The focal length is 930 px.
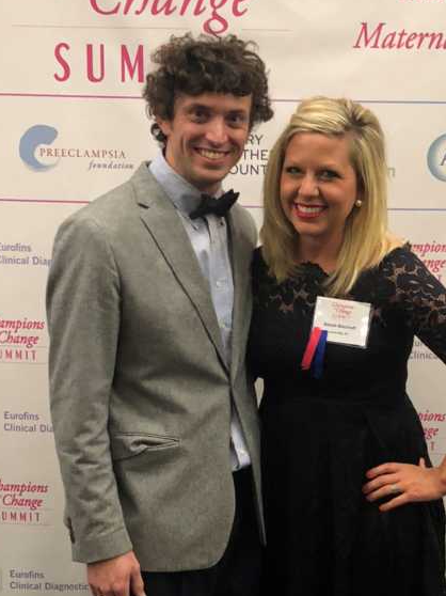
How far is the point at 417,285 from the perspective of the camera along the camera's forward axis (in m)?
1.72

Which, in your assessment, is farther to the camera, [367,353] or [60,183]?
[60,183]

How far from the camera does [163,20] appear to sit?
2.28 metres

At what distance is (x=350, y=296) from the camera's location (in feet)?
5.67

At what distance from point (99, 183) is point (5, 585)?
1083 millimetres

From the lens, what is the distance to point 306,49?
90.0 inches

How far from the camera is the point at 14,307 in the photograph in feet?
7.70

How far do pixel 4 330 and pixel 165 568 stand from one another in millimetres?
906

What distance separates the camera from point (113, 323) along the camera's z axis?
1.62m

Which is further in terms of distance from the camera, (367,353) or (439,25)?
(439,25)

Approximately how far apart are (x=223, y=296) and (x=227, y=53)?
44 cm

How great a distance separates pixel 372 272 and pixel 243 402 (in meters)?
0.35

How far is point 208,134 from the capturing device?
5.51 feet

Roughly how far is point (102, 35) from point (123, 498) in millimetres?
1152

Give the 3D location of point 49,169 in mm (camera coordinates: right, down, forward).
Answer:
(-422, -311, 2309)

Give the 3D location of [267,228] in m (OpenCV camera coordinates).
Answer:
(0.09, -0.13, 1.83)

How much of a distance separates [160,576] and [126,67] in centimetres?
122

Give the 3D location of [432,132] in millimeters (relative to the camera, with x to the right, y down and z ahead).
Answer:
(511, -399, 2293)

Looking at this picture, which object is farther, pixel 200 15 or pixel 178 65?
pixel 200 15

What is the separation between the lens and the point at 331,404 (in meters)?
1.78

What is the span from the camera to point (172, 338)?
1.66 metres
